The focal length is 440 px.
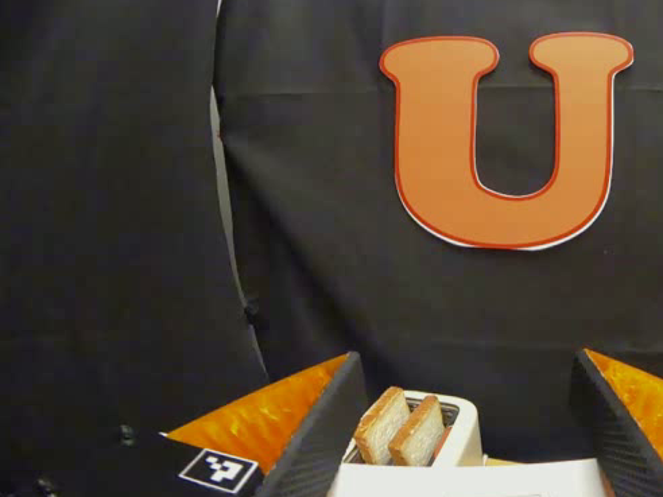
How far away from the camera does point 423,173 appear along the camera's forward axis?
0.521 meters

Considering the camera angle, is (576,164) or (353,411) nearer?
(353,411)

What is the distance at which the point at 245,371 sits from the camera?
2.259 ft

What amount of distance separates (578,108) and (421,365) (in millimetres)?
450

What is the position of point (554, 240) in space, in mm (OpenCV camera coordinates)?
(260, -6, 458)

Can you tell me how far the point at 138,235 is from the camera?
0.567 meters

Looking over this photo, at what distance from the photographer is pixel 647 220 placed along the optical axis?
39.3cm

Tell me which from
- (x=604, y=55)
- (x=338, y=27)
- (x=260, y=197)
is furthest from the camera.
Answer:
(x=260, y=197)

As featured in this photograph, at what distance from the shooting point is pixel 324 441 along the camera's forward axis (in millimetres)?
122

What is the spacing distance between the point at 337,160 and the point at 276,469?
51.3 centimetres

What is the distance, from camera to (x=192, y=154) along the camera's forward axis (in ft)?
1.955

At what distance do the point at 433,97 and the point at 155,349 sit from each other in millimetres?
563

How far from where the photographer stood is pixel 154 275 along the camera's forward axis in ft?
1.930

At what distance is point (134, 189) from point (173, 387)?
0.329m

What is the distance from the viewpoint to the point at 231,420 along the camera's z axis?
0.396 feet

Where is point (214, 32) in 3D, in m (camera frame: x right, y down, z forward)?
(-0.209, -0.352, 0.574)

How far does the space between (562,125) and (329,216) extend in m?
0.331

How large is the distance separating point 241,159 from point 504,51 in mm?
406

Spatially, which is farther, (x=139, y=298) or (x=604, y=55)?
(x=139, y=298)

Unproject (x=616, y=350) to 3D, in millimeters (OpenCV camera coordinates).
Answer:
(347, 166, 450)

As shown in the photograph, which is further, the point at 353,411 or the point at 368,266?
the point at 368,266

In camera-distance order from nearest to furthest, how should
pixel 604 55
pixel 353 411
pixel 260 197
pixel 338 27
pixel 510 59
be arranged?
pixel 353 411 < pixel 604 55 < pixel 510 59 < pixel 338 27 < pixel 260 197

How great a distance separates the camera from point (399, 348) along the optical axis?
60.1cm
